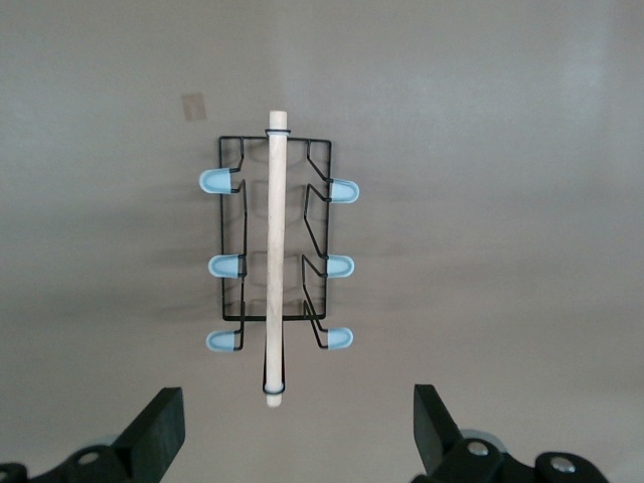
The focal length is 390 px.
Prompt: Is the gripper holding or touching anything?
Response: No, the gripper's jaws are open and don't appear to be holding or touching anything.

Prompt: Camera-to-point (153, 106) range, in centimetres?
Response: 43.5 centimeters

Prompt: 30 centimeters: is point (578, 190) farther than that from the camera?
Response: yes

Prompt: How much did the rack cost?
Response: The photo doesn't show its price, so I can't tell.

Prompt: Which is nearer to the camera, would you say: the smooth pale wooden rod near (273, 258) or point (325, 453)?
Response: the smooth pale wooden rod near (273, 258)

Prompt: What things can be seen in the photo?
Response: There is a black wire rack with light blue tips, a pale wooden rod lying along it, a small tan patch on a plain greyish surface, and two black gripper jaws.

